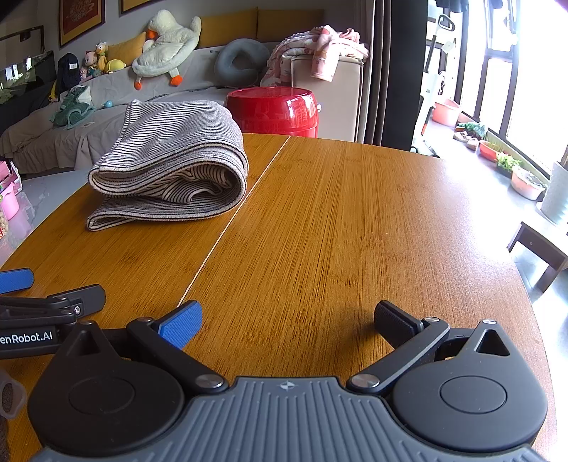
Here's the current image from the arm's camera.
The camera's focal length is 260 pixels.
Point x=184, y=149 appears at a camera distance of 20 centimetres.
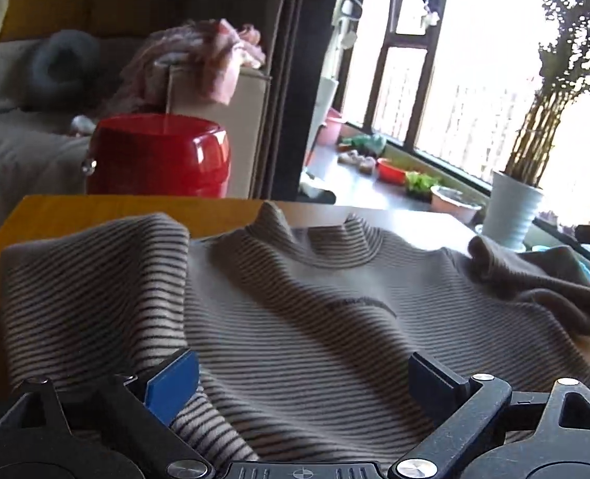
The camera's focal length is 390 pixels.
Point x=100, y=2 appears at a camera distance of 119 centimetres.
